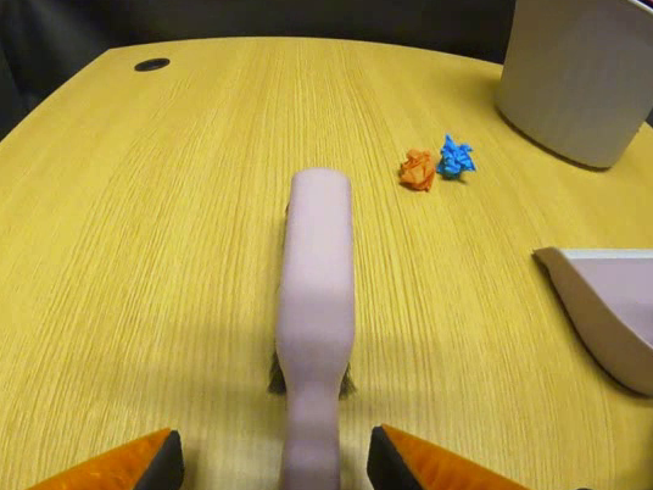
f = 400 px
> What's the as-the-crow-flies distance from the wooden table seen at (x=90, y=250) to the point at (x=390, y=387) (inches)? Roughly is fine.
8
> I'd like to know which is nearer the camera: the wooden table seen at (x=90, y=250) or the pale pink broom seen at (x=318, y=285).
pale pink broom
> Which is nearer to us in this shot, the point at (x=258, y=100) or the orange paper ball seen at (x=416, y=170)?
orange paper ball seen at (x=416, y=170)
> Say how far the pale pink broom seen at (x=318, y=285) is from the point at (x=39, y=77). Use inches. Roughly is fine.
29
